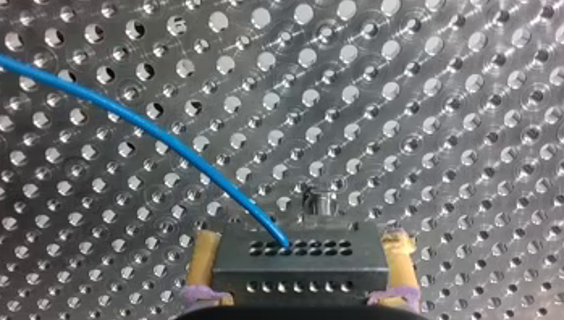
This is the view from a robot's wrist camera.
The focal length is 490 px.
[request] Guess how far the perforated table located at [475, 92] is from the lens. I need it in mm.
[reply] The depth is 242 mm.
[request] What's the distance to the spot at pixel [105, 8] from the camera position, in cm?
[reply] About 23.5 cm.
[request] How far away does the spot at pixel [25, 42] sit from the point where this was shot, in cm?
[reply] Its depth is about 24.1 cm.
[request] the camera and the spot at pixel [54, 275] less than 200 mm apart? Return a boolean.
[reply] False
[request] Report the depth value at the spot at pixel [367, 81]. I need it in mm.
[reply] I'd estimate 242 mm.
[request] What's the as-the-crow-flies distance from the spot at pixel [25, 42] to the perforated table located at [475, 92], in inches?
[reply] Close to 8.7 in.
